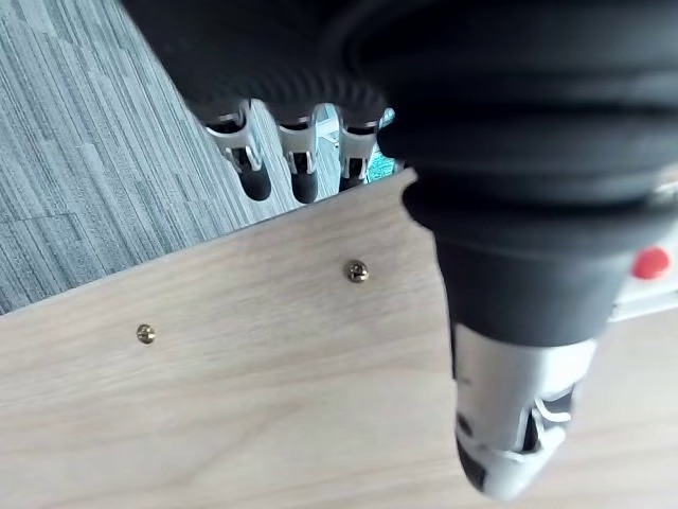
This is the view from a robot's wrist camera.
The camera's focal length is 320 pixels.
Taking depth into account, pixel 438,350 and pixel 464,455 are 6.1 cm apart.
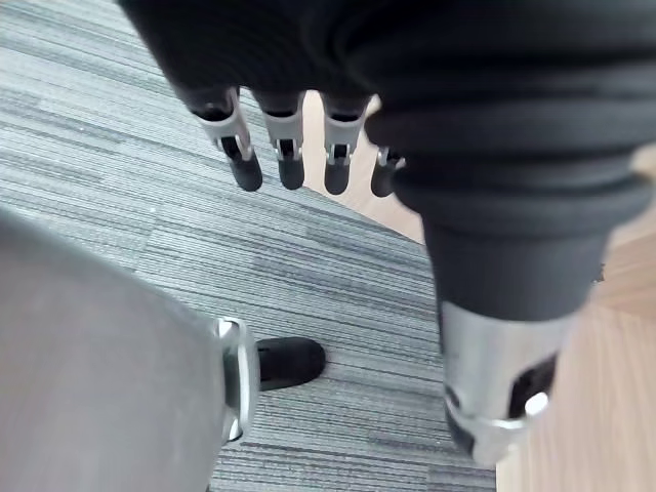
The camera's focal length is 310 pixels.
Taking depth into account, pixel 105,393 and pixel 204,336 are 4.1 cm apart.
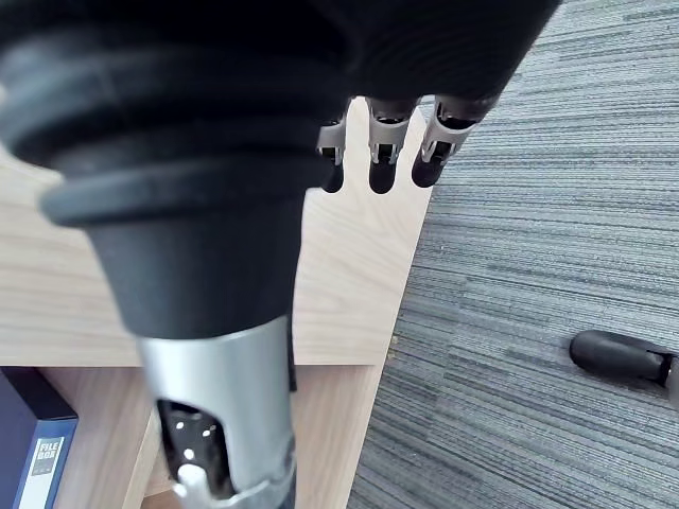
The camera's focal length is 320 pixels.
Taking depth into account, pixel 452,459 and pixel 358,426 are 17.5 cm apart.
